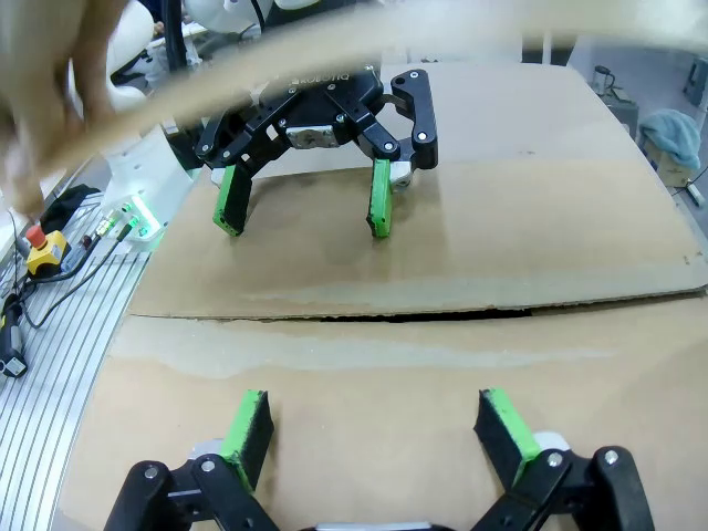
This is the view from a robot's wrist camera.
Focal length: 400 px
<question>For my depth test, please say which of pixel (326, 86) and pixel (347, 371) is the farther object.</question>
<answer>Pixel (326, 86) is further away.</answer>
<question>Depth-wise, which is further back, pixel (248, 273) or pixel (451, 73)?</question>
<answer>Pixel (451, 73) is the more distant one.</answer>
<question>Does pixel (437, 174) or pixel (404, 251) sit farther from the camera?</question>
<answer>The farther one is pixel (437, 174).</answer>
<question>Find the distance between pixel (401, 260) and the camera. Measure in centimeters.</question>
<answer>The camera is 21.1 centimeters from pixel (401, 260).</answer>
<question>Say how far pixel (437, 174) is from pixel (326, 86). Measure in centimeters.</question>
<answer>It's about 9.2 centimeters.</answer>
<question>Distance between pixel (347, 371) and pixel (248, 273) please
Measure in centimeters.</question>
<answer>They're about 8.7 centimeters apart.</answer>
